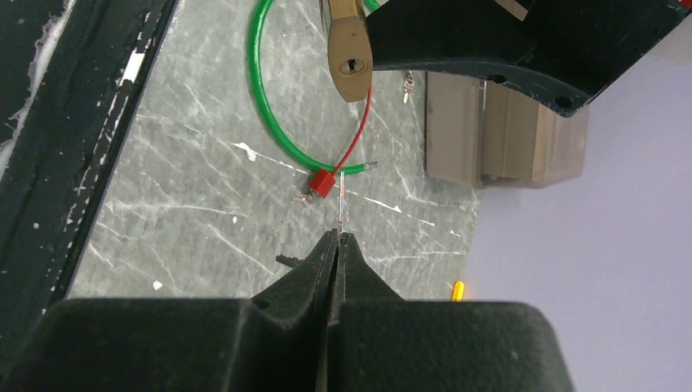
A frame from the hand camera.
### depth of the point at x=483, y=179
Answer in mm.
Maybe 585 mm.

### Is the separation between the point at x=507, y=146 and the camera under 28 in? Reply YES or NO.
YES.

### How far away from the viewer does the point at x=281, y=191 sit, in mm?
Its depth is about 462 mm.

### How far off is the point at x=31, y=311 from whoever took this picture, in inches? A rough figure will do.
About 12 in.

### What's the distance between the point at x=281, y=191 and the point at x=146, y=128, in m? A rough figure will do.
That's roughly 0.17 m.

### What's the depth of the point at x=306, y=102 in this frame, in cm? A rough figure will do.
The depth is 47 cm.

